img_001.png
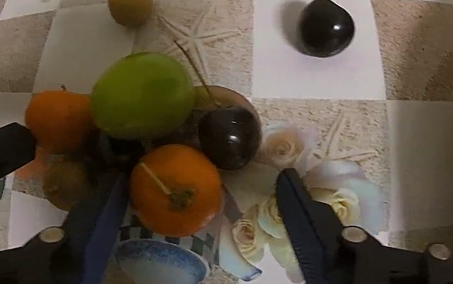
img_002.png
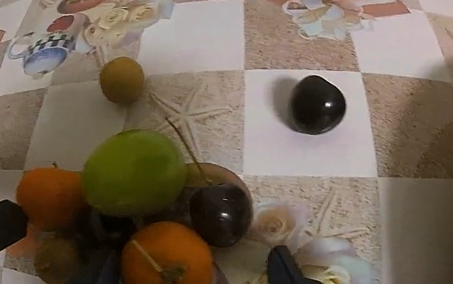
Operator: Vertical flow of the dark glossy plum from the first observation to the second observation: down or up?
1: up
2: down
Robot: 2
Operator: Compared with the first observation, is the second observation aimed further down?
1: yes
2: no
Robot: 2
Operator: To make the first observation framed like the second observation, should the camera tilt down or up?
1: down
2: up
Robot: 2
